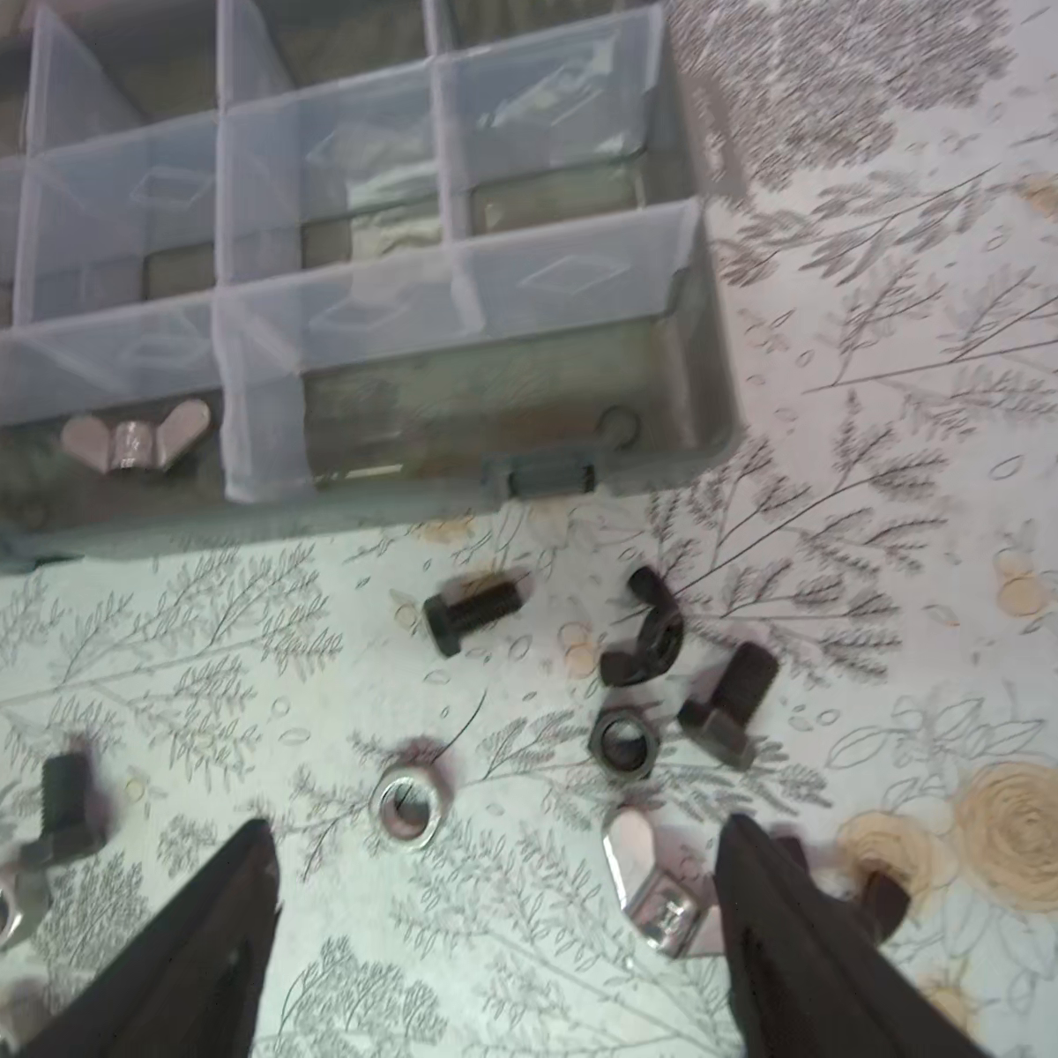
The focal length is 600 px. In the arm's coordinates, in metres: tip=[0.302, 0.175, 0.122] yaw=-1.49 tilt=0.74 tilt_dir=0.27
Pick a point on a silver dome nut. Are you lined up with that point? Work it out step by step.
Silver dome nut: at (5, 901)
Where the gripper would land if it went straight down: (547, 762)
Error right in the image ≈ -0.192 m
Error up in the image ≈ -0.046 m
Image right, in the arm's axes = (cos(yaw), sin(yaw)) = (cos(-1.49), sin(-1.49)) = (0.081, -0.997)
Image up, in the arm's axes = (-sin(yaw), cos(yaw)) = (0.997, 0.081)
Move = error right × image right + error up × image up = -0.192 × (0.081, -0.997) + (-0.046) × (0.997, 0.081) = (-0.061, 0.188) m
New position = tip + move = (0.302, 0.175) + (-0.061, 0.188) = (0.241, 0.363) m
Distance to move = √((-0.061)² + 0.188²) = 0.198 m
Lined up (within 0.02 m)? 0.198 ≥ 0.02, so no
